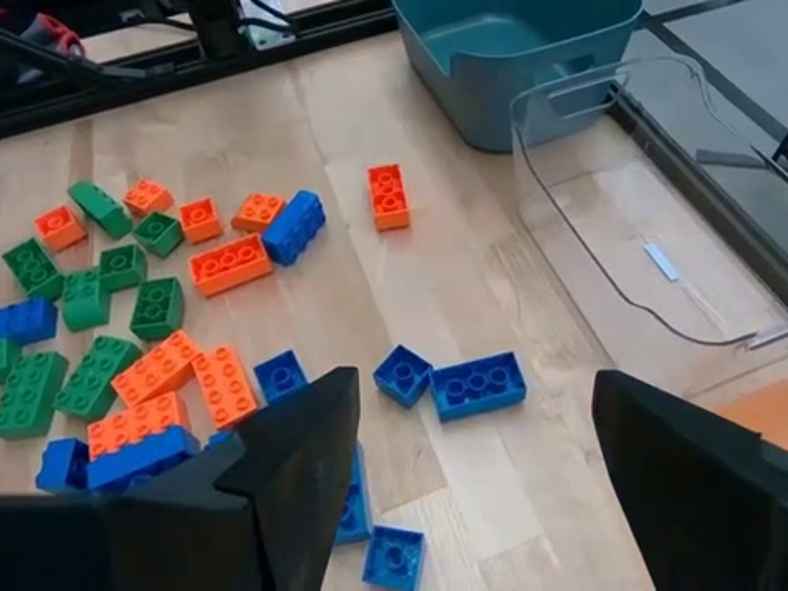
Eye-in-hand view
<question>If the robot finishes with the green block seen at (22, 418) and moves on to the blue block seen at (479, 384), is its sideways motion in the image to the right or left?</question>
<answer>right</answer>
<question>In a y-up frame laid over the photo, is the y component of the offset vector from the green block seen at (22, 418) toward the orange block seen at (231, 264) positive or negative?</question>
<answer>positive</answer>
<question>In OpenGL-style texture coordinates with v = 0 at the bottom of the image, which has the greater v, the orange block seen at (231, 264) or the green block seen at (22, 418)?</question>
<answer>the orange block</answer>
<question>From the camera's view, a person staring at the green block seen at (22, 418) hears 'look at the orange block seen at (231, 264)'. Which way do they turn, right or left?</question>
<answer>right</answer>
